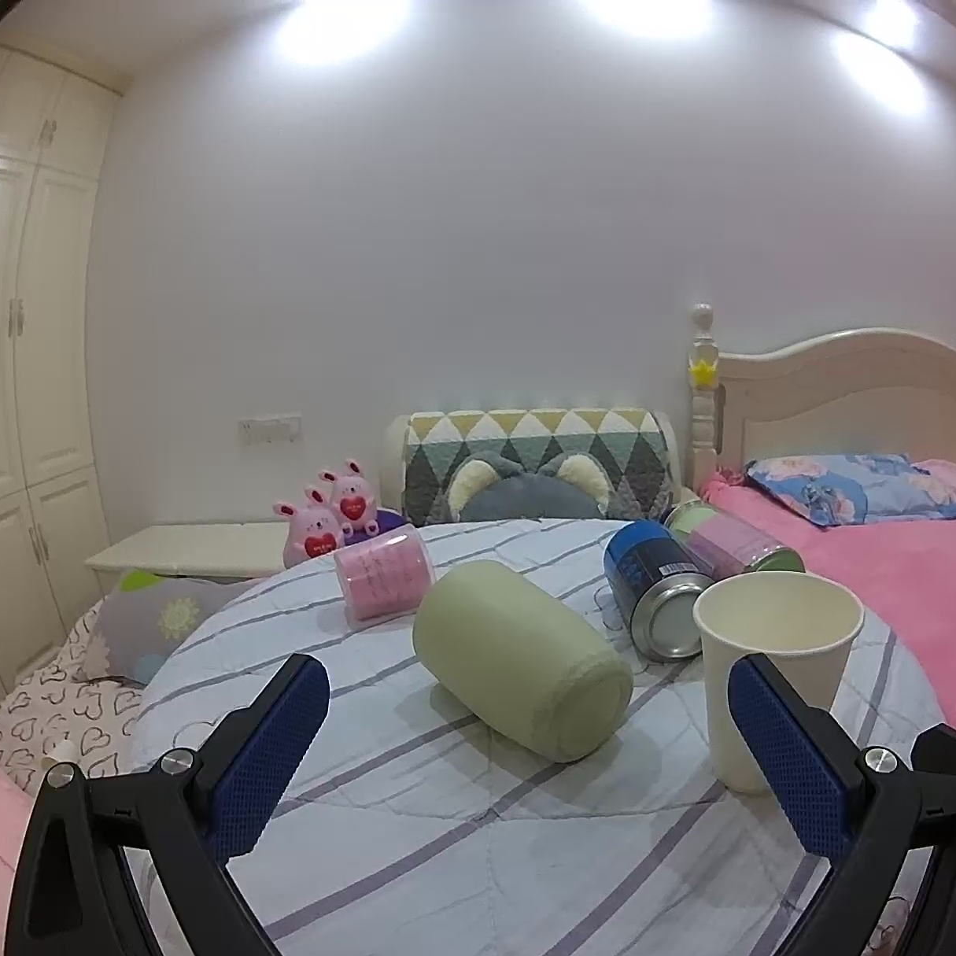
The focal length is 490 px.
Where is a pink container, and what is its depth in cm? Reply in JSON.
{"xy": [383, 571], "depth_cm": 34.2}
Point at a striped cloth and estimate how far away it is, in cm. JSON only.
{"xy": [458, 850], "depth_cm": 15.7}
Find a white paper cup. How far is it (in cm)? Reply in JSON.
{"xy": [783, 621], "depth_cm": 19.8}
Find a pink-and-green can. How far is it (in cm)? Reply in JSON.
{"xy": [741, 544], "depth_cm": 32.3}
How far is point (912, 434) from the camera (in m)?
1.245
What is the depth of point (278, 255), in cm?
115.6
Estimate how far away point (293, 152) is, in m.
1.041
